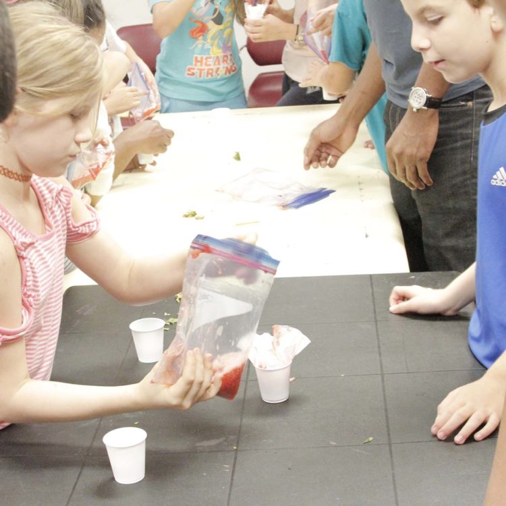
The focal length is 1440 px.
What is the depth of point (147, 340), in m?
1.846
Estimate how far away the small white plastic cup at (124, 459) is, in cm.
158.9
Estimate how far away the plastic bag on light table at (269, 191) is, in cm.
244.7
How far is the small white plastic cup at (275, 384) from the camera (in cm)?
171.8
